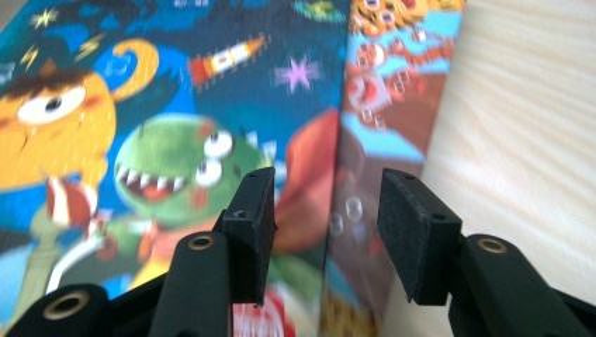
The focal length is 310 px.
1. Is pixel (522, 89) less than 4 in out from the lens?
nope
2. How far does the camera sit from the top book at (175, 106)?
14.4 cm
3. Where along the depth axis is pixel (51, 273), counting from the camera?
11.5 cm
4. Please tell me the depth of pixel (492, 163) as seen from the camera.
15.2 cm
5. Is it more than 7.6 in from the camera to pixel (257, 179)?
nope
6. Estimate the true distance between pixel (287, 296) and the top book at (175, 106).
10.0 cm
